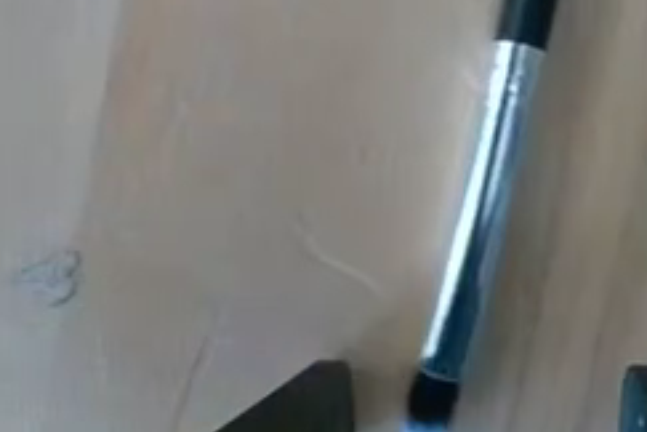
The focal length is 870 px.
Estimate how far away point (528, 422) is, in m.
0.101
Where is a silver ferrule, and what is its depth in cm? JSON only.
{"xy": [472, 260], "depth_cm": 9.8}
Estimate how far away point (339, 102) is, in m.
0.094
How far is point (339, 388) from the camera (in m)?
0.097
